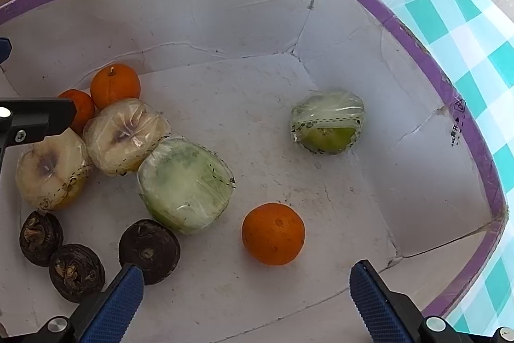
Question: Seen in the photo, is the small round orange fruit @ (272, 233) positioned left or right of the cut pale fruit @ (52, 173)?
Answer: Right.

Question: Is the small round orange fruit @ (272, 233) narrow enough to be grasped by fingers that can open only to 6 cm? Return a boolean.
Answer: True

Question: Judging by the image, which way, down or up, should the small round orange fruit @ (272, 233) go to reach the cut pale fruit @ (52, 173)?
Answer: Up.

